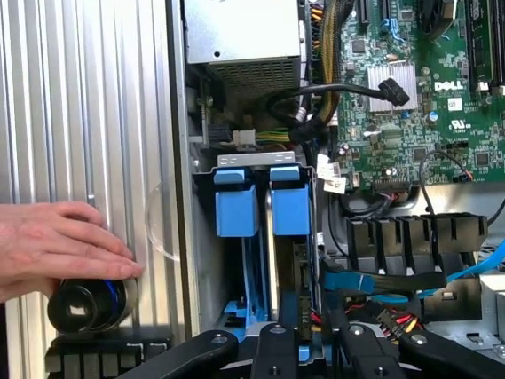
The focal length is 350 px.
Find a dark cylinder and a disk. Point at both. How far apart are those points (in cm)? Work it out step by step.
Dark cylinder: pixel (85, 304), depth ≈ 31.8 cm
Disk: pixel (290, 212), depth ≈ 19.9 cm
Offset in the image plane ≈ 21.1 cm
Depth offset = 31.8 - 19.9 = 11.9 cm
Distance = √(offset in the image plane² + depth offset²) = √(21.1² + 11.9²) = 24.2 cm
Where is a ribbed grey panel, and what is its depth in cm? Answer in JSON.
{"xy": [89, 87], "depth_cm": 36.9}
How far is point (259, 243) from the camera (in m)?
0.221
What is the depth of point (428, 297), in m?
0.248
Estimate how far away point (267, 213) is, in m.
0.208
